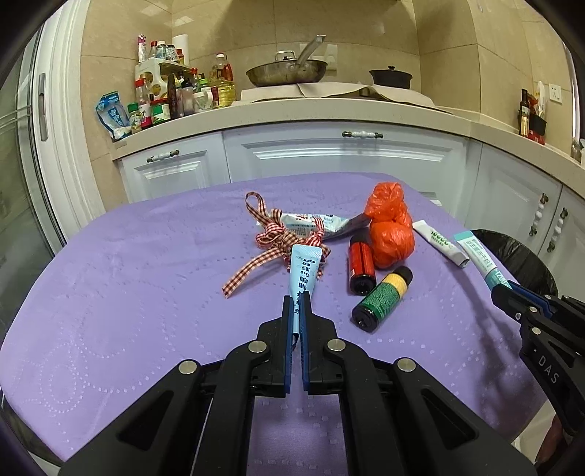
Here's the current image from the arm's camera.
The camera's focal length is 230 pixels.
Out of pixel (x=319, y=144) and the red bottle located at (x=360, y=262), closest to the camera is the red bottle located at (x=360, y=262).
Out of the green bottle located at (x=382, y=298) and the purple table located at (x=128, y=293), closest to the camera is the green bottle.
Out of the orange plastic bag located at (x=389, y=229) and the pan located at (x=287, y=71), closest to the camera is the orange plastic bag.
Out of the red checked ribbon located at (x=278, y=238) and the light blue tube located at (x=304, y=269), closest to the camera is the light blue tube.
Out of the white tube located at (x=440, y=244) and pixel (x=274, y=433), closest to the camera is pixel (x=274, y=433).
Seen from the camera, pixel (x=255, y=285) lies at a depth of 20.7 cm.
